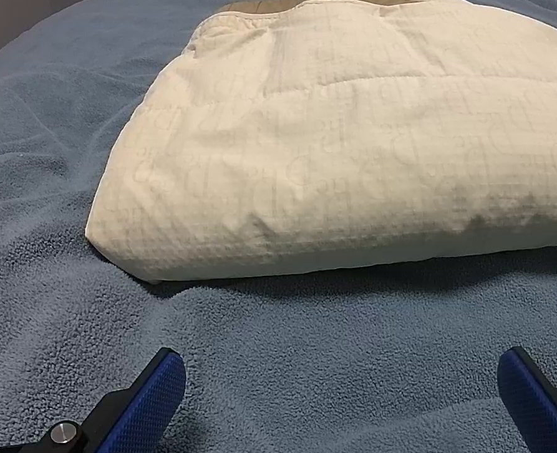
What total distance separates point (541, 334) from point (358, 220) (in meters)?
0.12

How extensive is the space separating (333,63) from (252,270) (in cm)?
15.4

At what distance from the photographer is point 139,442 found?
85 mm

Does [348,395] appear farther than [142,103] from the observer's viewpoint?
No

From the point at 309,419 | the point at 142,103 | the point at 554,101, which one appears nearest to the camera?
the point at 309,419

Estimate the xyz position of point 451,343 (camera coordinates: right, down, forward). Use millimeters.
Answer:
(84, 58, 169)

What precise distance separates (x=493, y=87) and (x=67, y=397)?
0.29m

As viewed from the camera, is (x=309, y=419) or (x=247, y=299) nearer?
(x=309, y=419)

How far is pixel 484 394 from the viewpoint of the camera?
0.15 metres

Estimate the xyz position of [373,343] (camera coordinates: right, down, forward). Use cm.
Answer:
(4.5, 5.6, 17.5)

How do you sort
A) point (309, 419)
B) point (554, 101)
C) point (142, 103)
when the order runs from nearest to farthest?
point (309, 419) < point (554, 101) < point (142, 103)

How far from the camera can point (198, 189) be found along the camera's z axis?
0.20m

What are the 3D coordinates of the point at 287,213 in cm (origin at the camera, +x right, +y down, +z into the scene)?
(0.4, -0.6, 18.2)

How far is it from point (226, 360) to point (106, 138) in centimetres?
22.9

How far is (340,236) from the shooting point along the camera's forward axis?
0.593 feet

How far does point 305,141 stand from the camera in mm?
208

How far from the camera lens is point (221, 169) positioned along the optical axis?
201 mm

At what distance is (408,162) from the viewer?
0.601 feet

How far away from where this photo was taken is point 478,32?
27.1 cm

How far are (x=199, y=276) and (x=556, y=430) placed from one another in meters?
0.17

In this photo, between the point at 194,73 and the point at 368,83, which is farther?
the point at 194,73

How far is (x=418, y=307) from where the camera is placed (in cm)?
18.6

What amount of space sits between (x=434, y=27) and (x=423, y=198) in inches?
7.67
